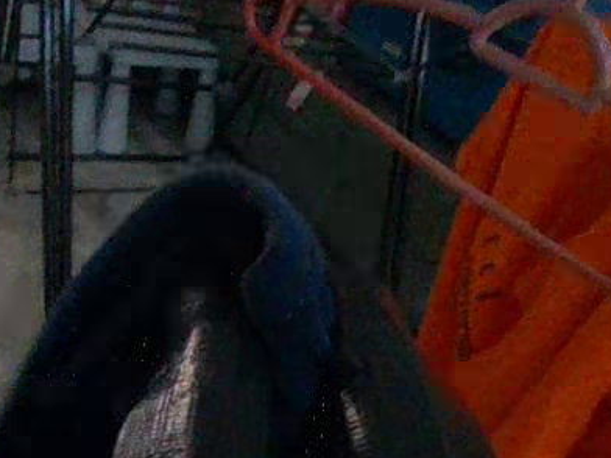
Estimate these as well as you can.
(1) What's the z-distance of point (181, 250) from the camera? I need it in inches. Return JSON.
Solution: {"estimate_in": 3.1}
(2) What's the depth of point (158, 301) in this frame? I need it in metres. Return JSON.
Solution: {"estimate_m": 0.081}
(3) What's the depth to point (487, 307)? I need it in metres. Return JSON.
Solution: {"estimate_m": 0.588}
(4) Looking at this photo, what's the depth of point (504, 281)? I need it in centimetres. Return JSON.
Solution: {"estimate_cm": 57.8}
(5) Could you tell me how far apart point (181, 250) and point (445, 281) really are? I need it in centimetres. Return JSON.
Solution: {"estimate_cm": 57.6}
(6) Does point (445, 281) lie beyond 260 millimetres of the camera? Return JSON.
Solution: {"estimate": true}
